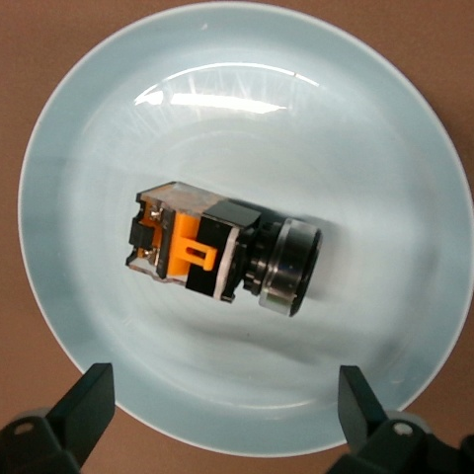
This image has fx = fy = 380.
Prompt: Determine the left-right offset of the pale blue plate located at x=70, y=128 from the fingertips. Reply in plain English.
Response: Should be 0.06m left.

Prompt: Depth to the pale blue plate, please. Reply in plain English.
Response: Close to 0.16m.

